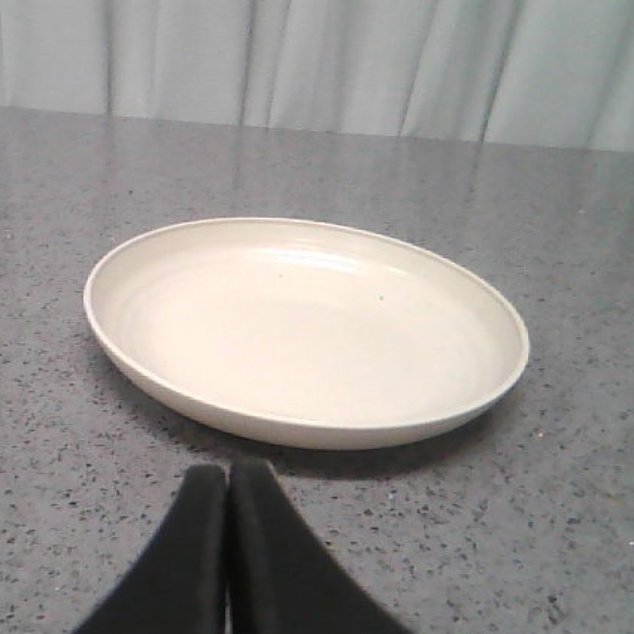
fingertips to the white plate at (287, 331) under 20 in? Answer in JSON.

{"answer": true}

